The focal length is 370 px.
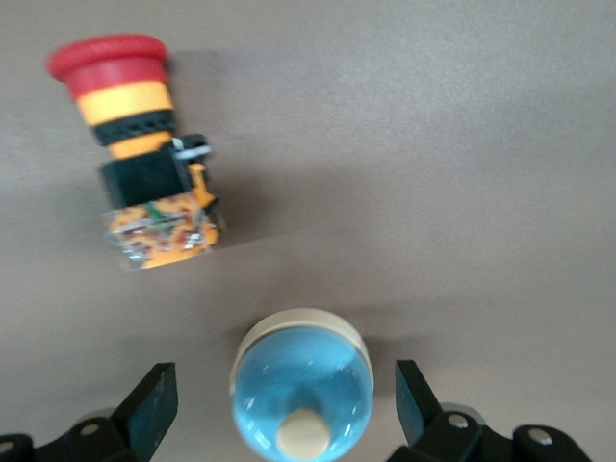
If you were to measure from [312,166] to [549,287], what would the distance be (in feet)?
0.388

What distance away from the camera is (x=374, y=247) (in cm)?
16.2

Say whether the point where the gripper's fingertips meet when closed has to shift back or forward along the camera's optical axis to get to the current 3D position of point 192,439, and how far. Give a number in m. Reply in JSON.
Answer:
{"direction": "forward", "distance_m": 0.020}

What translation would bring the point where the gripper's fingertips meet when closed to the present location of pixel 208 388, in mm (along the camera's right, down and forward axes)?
(-38, 15, 14)

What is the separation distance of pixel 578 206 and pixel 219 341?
0.553 ft

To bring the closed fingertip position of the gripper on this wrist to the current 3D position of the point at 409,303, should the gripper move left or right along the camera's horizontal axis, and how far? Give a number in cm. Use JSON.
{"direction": "right", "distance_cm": 5.6}

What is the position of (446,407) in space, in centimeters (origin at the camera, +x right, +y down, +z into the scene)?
(6.4, 8.2, 17.3)

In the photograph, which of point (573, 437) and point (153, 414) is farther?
point (573, 437)

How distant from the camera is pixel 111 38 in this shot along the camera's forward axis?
0.374 feet

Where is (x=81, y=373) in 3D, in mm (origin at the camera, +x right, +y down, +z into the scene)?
(-110, 68, 177)

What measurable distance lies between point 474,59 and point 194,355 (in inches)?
6.90

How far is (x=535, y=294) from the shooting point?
0.544 feet

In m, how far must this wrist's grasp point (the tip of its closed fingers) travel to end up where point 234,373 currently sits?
0.026

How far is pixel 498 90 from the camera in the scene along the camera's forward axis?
0.147 metres

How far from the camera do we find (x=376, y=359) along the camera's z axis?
174mm

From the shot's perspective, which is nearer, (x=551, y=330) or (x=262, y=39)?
(x=262, y=39)

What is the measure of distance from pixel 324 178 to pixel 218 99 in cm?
5.3

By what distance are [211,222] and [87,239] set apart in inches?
2.44

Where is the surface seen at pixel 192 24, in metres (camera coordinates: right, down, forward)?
(-0.045, -0.080, 0.143)

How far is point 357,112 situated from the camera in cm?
15.0

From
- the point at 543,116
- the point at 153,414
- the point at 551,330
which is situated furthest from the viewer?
the point at 551,330

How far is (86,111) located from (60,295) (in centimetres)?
9.1

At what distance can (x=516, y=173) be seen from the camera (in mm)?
154

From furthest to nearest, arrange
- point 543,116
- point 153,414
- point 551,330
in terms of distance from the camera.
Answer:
point 551,330, point 543,116, point 153,414

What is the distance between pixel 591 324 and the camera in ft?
0.554

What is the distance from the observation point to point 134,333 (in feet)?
0.564
